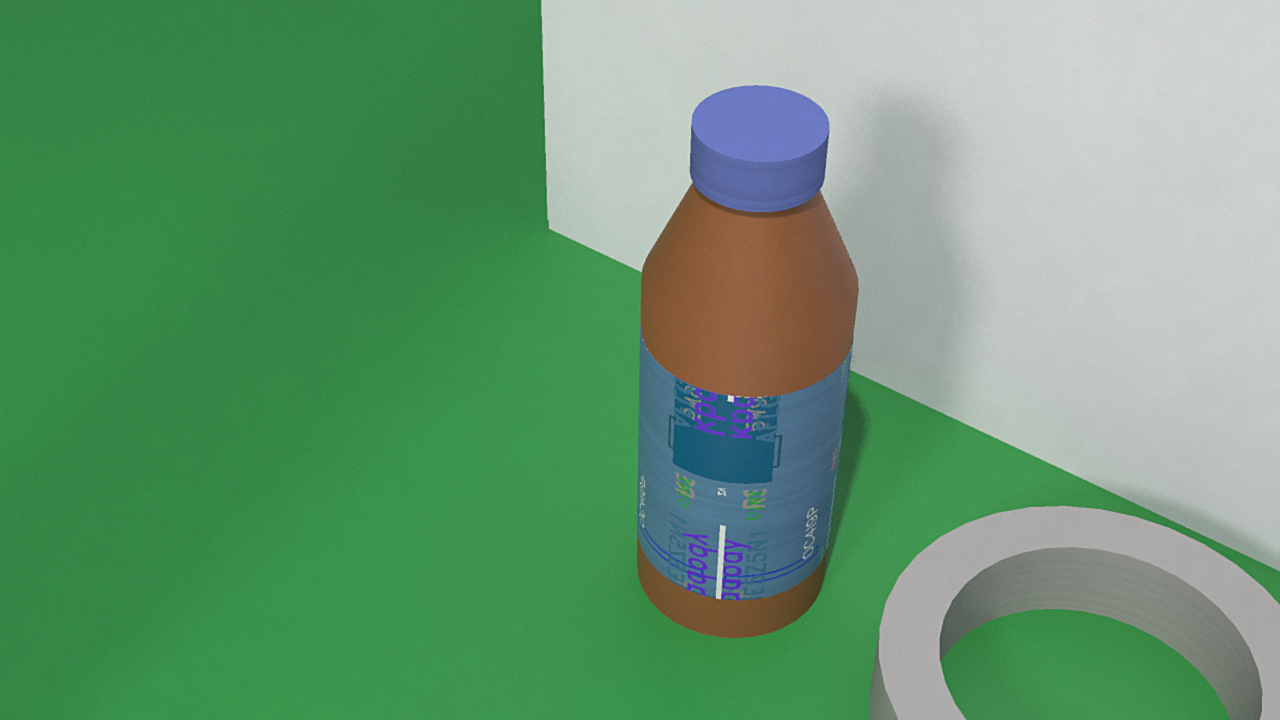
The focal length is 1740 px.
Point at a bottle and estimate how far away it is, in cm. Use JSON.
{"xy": [744, 371], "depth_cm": 39.1}
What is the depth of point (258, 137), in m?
0.622
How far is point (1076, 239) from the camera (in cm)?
45.3
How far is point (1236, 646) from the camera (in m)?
0.426
